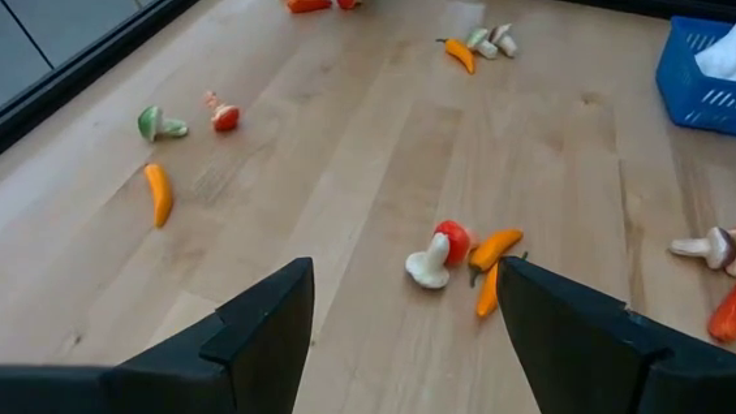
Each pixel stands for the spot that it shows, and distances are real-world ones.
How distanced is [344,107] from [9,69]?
212.6 centimetres

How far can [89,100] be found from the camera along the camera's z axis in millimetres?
387

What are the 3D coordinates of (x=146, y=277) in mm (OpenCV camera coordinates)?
(-145, 46, 274)

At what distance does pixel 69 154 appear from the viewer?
342 mm

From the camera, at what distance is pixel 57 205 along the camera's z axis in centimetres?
30.8

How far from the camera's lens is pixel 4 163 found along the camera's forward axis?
33.3cm

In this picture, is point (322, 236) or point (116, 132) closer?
point (322, 236)

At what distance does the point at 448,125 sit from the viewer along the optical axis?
1.265ft

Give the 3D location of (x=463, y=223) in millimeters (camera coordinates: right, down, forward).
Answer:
(71, 12, 315)

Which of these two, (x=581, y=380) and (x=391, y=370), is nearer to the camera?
(x=581, y=380)

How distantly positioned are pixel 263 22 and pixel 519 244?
1.253 feet

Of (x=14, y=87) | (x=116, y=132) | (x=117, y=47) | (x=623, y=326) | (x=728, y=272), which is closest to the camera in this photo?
(x=623, y=326)

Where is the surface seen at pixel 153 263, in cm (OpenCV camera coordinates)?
(-14.4, 3.8, 28.1)

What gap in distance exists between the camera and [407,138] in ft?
1.22

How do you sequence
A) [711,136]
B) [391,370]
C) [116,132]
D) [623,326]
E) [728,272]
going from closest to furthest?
1. [623,326]
2. [391,370]
3. [728,272]
4. [116,132]
5. [711,136]

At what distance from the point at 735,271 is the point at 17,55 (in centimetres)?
251.9

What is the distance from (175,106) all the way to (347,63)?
17.6 centimetres

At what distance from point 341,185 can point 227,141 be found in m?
0.11

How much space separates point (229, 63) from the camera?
17.13 inches

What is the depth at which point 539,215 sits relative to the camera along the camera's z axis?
0.32m

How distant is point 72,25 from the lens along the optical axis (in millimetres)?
2040

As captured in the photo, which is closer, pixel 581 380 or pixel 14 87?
pixel 581 380

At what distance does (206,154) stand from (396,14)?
0.30 meters
